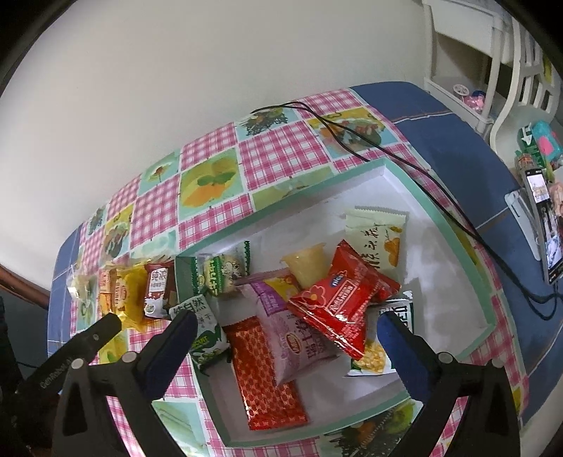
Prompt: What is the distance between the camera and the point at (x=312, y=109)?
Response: 341 millimeters.

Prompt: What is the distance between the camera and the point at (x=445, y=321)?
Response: 162 millimeters.

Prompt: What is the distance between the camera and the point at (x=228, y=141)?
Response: 355 millimeters.

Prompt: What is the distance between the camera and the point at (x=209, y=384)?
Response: 184 millimeters.

